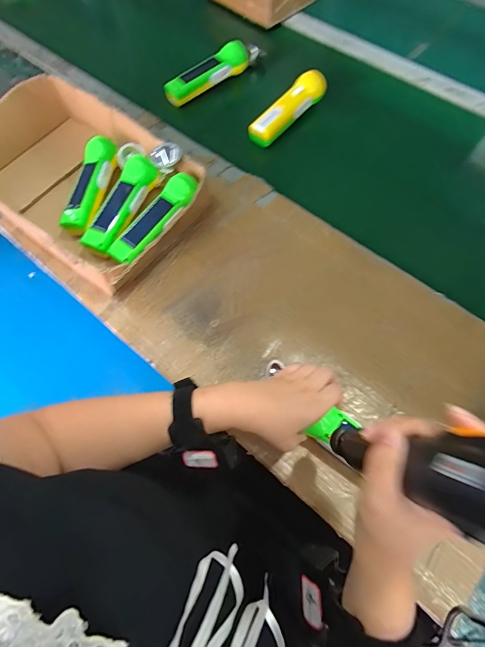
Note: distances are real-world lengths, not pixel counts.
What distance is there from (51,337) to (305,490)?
52.29 inches

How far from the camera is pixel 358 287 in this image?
0.511 m

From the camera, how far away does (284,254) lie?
53.2 cm

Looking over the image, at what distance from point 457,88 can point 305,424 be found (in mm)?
720

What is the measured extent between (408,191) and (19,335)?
1492mm

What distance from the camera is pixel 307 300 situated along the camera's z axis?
50.6 cm

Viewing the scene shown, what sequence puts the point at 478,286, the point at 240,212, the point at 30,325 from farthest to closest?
1. the point at 30,325
2. the point at 478,286
3. the point at 240,212

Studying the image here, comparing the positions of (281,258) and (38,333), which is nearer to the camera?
(281,258)

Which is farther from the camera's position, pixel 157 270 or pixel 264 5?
pixel 264 5

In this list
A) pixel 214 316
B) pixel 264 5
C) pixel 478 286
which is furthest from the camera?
pixel 478 286

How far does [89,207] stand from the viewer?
530 mm

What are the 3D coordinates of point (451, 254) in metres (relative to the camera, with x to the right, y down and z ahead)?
(0.581, -0.191, 0.975)

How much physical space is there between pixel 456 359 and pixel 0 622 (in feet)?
1.682

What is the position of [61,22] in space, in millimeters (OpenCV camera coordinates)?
(-500, -831, 972)

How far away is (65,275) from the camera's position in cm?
52.7

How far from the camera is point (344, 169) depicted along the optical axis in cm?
97.1

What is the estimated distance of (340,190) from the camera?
100.6cm

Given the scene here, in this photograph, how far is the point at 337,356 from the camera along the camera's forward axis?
48.4 cm

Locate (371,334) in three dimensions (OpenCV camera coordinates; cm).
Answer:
(18.0, 1.5, 49.2)

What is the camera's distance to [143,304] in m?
0.505

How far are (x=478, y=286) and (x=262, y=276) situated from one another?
2.561 feet

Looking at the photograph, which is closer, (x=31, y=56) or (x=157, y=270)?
(x=157, y=270)

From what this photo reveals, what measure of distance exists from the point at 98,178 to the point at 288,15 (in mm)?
594
